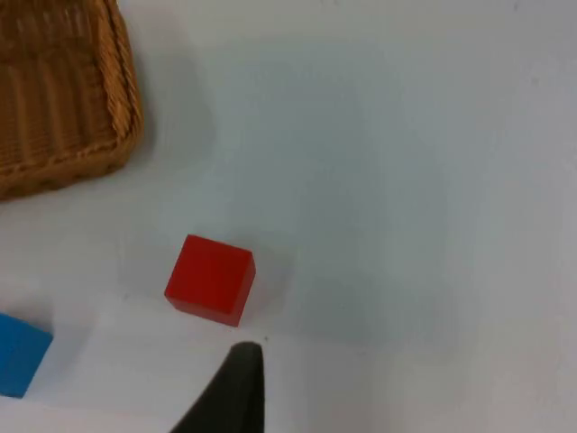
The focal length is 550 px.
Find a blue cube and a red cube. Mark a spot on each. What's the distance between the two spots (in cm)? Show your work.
Blue cube: pixel (18, 354), depth ≈ 37.3 cm
Red cube: pixel (209, 279), depth ≈ 38.2 cm
Offset in the image plane ≈ 13.6 cm
Depth offset = 38.2 − 37.3 = 0.9 cm
Straight-line distance = √(offset in the image plane² + depth offset²) = √(13.6² + 0.9²) = 13.6 cm
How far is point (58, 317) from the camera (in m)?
0.42
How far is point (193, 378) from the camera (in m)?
0.40
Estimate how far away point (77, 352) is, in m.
0.41
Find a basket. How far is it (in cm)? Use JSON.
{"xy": [63, 90], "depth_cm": 48.8}
